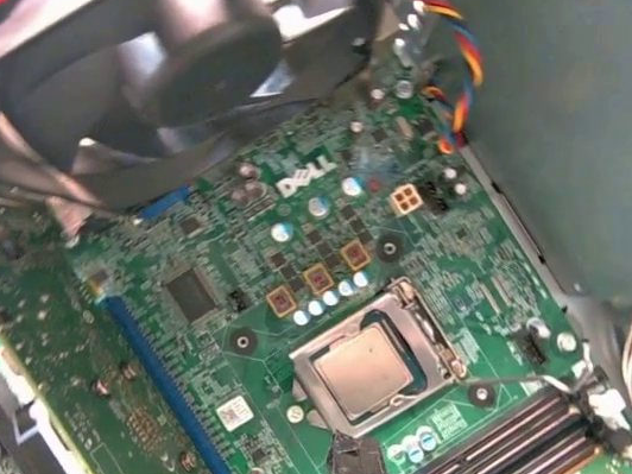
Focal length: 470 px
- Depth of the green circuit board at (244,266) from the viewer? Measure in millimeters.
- That's 205 mm.
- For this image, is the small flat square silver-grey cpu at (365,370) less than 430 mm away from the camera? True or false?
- true
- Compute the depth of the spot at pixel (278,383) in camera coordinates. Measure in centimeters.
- Close to 20.2 cm.
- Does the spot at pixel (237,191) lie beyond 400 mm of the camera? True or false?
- false
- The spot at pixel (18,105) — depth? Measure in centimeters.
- 9.0 cm from the camera.
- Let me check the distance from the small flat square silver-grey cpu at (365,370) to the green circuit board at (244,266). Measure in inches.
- approx 2.7 in
